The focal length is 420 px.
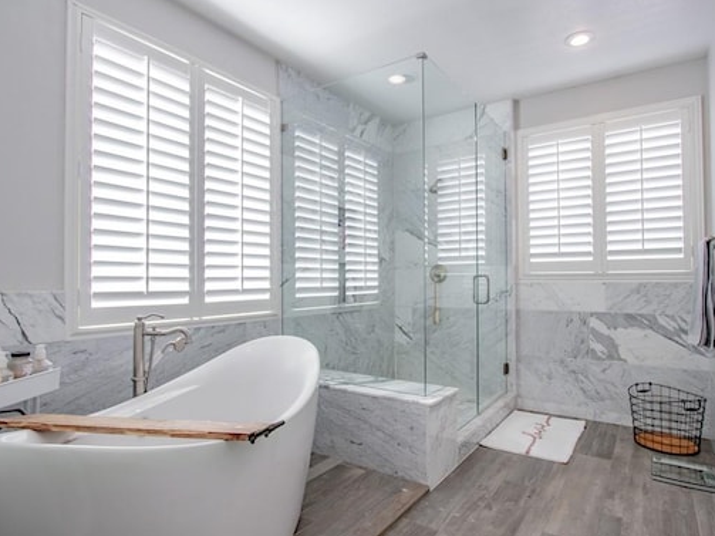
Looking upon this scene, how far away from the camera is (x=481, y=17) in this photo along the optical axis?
2.41 metres

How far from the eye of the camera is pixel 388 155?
3.40 m

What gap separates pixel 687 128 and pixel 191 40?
3.23 meters

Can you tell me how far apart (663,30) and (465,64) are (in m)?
1.20

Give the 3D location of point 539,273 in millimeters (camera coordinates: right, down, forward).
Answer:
(1508, 48, 3365)

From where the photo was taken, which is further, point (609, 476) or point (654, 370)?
point (654, 370)

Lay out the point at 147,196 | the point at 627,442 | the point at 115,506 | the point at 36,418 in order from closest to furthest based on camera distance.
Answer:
the point at 115,506, the point at 36,418, the point at 147,196, the point at 627,442

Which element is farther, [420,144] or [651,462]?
[420,144]

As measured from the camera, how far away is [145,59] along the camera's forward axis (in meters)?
2.24

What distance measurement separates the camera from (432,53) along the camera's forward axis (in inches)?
111

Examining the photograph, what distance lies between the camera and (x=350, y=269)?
3266mm

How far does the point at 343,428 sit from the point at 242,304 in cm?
97

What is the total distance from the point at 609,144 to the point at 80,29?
3299mm

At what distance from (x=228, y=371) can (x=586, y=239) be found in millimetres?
2717

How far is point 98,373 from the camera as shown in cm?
202

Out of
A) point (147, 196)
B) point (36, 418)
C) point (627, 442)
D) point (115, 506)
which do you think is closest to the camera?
point (115, 506)

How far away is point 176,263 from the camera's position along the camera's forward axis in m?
2.33

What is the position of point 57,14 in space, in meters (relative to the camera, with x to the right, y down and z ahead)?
(-1.27, -1.08, 1.95)

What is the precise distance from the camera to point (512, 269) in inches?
136

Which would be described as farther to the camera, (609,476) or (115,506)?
(609,476)

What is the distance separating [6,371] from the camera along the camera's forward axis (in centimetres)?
155

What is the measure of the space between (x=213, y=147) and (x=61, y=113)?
745mm

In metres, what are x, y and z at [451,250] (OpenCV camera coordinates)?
(0.71, -0.12, 3.09)
